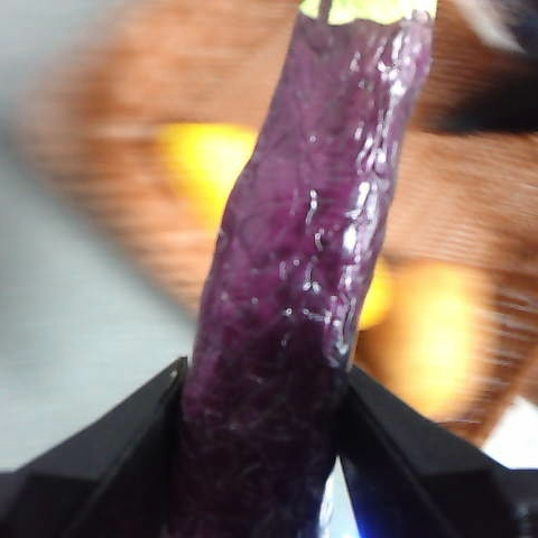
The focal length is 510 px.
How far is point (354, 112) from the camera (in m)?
0.098
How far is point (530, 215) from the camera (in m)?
0.381
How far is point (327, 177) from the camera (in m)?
0.098
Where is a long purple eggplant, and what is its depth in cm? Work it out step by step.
Pixel: (300, 238)
Endpoints: (215, 253), (365, 290)
Apparent span = √((365 − 215)² + (290 − 253)²) = 154 px
Physical span ≈ 3.1 cm
Distance from the camera = focal length × physical span ÷ apparent span = 510 × 3.1 ÷ 154 = 10.3 cm
